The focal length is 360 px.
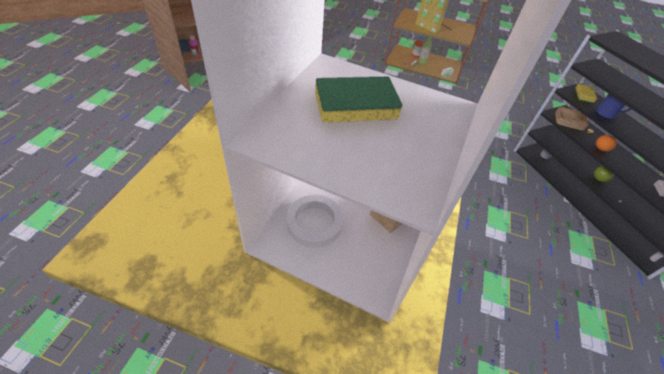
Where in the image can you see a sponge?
(357, 99)

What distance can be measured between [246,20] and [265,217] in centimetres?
36.7

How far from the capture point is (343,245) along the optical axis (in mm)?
671

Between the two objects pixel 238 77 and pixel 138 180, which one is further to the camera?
pixel 138 180

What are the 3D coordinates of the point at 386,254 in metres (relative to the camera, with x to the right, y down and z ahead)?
(0.102, 0.126, 0.665)

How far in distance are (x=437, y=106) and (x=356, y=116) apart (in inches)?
5.41

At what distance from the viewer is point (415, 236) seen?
0.697m

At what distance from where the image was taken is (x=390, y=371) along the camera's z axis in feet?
1.771

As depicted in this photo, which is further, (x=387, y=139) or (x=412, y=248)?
(x=412, y=248)

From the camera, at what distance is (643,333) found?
143.6 cm

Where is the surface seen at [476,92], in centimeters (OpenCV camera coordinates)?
(100.9, -65.8, 248.3)

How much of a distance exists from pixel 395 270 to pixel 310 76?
367 mm

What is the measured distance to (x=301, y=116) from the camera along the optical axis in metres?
0.501

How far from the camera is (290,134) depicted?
0.475 m

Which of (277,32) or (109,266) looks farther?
(109,266)

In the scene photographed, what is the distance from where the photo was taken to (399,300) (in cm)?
52.1

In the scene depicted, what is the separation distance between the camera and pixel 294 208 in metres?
0.689

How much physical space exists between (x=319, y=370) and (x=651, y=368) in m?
1.531
